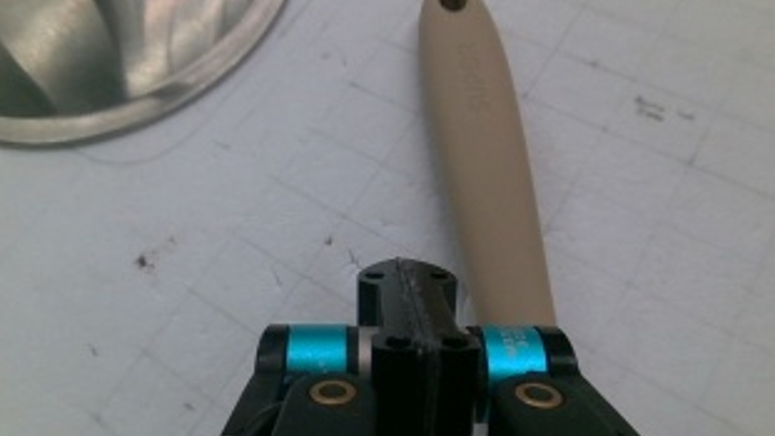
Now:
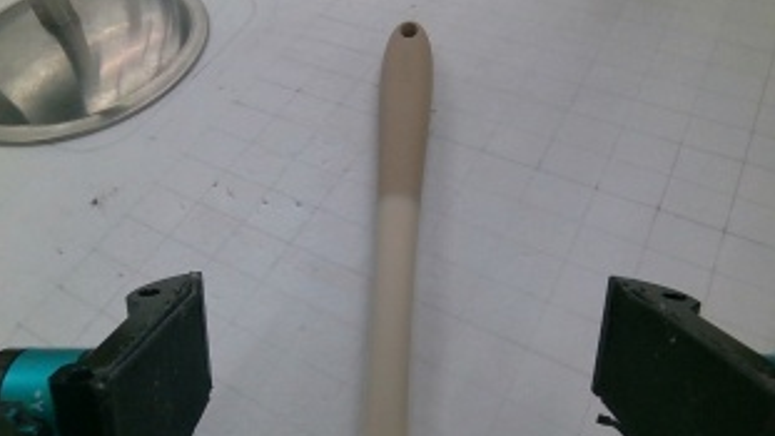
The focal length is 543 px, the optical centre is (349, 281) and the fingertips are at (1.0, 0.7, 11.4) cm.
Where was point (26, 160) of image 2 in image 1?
[38, 177]
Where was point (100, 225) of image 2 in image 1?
[153, 306]
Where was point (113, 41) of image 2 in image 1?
out of view
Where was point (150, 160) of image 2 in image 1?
[225, 188]
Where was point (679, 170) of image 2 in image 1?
out of view
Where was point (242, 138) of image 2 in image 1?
[367, 153]
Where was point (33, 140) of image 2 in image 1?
[47, 142]
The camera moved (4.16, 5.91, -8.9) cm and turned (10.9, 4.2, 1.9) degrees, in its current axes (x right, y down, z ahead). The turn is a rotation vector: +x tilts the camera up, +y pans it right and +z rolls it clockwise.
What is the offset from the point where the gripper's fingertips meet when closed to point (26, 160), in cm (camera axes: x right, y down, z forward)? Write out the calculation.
Same point in image 1: (38, 177)
Lens distortion: small
With the camera's turn undone = (38, 177) rotated by (-10.9, -4.2, -1.9) degrees = (-13, 291)
Parallax in y = 291 − 160 = 131 px
Pixels from centre = 291 − 281 = 10 px
Depth = (focal length × move down − pixels from centre × move ahead) ÷ parallax = (543 × 5.91 − 10 × (-8.9)) ÷ 131 = (3209.13 − (-89)) ÷ 131 = 3298.13 ÷ 131 = 25.2 cm
Right of the camera ≈ -15.2 cm
Down from the camera ≈ -5.7 cm
Offset = (right, down, depth) − fingertips = (-15.2, -5.7, 25.2) − (1.0, 0.7, 11.4) = (-16.2, -6.4, 13.8) cm
Between the fingers? no
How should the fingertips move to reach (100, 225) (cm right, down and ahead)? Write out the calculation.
Same point in image 1: (153, 306)
Lens distortion: small
With the camera's turn undone = (153, 306) rotated by (-10.9, -4.2, -1.9) degrees = (103, 422)
Parallax in y = 422 − 225 = 197 px
Pixels from centre = 422 − 281 = 141 px
Depth = (focal length × move down − pixels from centre × move ahead) ÷ parallax = (543 × 5.91 − 141 × (-8.9)) ÷ 197 = (3209.13 − (-1254.9)) ÷ 197 = 4464.03 ÷ 197 = 22.7 cm
Right of the camera = (x − centre x) × depth ÷ focal length = (100 − 349) × 22.7 ÷ 543 = -10.4 cm
Down from the camera = (y − centre y) × depth ÷ focal length = (225 − 281) × 22.7 ÷ 543 = -2.3 cm
Offset = (right, down, depth) − fingertips = (-10.4, -2.3, 22.7) − (1.0, 0.7, 11.4) = (-11.4, -3.0, 11.3) cm
Between the fingers? no
